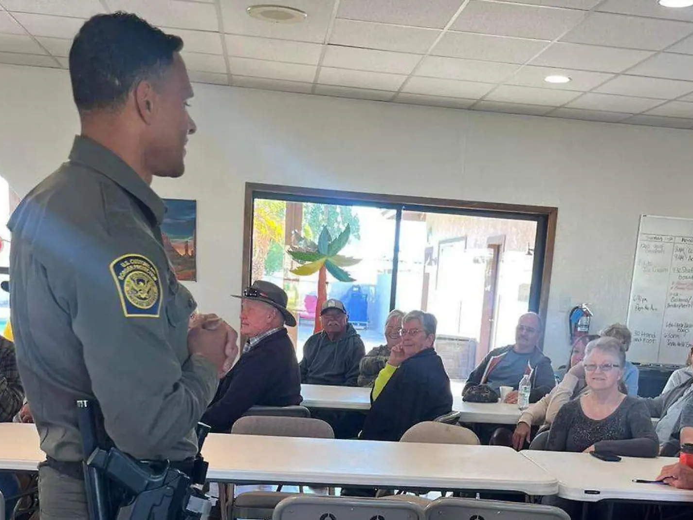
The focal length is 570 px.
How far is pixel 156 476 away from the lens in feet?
3.39

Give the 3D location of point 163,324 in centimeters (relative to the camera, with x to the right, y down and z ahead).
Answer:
(-31, 11, 100)

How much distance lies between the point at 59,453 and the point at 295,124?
4082 millimetres

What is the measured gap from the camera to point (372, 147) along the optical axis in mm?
4887

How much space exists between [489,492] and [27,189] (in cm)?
427

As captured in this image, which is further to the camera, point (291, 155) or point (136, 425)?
point (291, 155)

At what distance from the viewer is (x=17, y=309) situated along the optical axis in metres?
1.02

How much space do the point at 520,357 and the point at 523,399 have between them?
79 centimetres

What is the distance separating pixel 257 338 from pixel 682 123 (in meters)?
4.14

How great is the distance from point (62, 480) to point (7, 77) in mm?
4581

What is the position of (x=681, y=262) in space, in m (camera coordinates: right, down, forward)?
(3.08, 0.02, 5.01)

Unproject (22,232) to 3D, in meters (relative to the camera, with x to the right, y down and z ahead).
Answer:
(-0.55, -0.05, 1.01)

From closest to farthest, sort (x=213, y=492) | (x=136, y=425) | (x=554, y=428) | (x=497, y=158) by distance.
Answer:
1. (x=136, y=425)
2. (x=554, y=428)
3. (x=213, y=492)
4. (x=497, y=158)

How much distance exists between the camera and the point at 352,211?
507 centimetres

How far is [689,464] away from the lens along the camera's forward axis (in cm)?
204

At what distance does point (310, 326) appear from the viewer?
17.2 feet

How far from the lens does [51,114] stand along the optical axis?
4717mm

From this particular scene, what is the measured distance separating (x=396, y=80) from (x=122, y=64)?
3438 millimetres

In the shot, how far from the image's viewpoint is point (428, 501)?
2.44 m

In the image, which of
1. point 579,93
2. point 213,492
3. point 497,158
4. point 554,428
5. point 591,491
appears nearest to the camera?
point 591,491

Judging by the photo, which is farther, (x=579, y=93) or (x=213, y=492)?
(x=579, y=93)

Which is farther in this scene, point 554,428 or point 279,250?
point 279,250

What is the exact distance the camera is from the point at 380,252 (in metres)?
5.13
